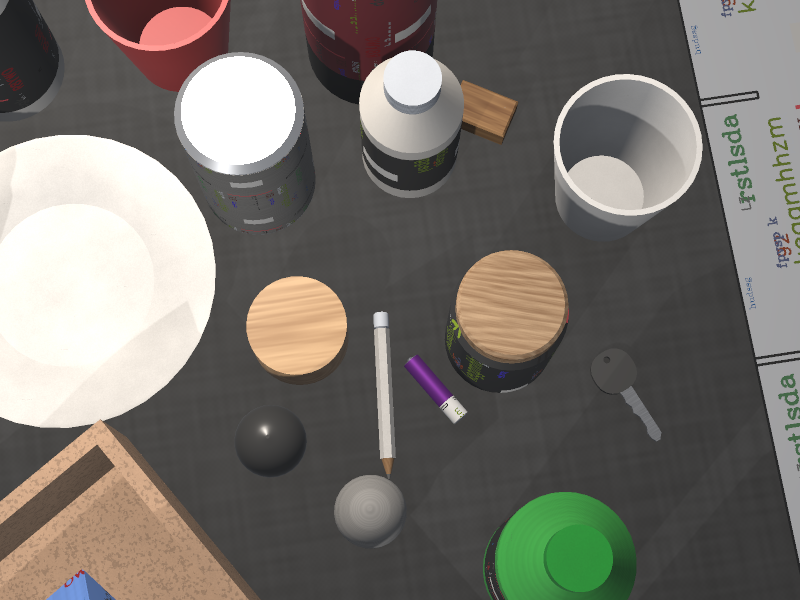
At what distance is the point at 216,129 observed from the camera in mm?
710

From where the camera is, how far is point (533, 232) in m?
0.826

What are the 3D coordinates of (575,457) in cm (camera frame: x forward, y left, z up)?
(79.7, -9.9, -8.9)

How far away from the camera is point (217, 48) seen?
0.799 metres

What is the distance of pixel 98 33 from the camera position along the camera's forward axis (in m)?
0.851

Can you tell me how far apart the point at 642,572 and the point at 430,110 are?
0.282m

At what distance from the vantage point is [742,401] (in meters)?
0.804

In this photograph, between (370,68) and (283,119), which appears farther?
(370,68)

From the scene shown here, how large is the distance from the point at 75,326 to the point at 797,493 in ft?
3.027

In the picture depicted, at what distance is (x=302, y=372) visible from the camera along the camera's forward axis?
77.1cm

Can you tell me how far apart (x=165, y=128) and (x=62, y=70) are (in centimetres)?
7.1

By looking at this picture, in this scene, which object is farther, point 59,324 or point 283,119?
point 59,324

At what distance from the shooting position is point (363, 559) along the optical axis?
0.784 meters

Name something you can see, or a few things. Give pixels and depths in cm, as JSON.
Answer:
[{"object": "bottle", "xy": [410, 124], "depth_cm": 73.6}, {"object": "can", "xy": [247, 141], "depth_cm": 70.8}]

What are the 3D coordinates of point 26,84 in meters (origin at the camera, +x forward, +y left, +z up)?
(0.801, 0.213, 0.123)

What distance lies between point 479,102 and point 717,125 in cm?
80.7

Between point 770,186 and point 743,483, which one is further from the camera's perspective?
point 770,186

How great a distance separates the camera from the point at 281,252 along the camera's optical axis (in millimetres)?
822
